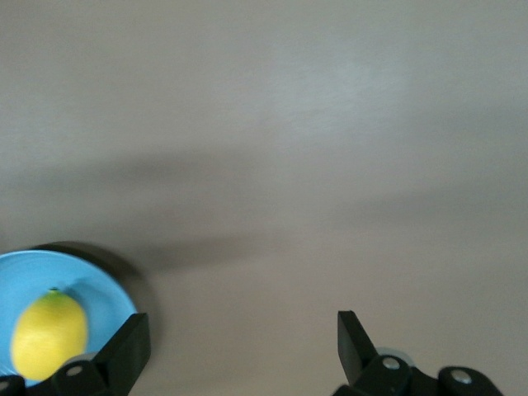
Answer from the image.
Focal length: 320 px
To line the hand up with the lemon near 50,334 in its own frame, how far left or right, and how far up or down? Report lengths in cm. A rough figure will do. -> The alignment correction needed for the lemon near 50,334 in the end effector's frame is 20 centimetres to the left and 9 centimetres down.
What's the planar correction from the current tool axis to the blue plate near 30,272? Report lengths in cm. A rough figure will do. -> You'd move 25 centimetres to the left and 4 centimetres down.
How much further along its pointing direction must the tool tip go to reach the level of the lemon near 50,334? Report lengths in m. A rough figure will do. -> 0.14 metres.
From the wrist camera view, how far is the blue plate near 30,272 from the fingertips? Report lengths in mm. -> About 307 millimetres.
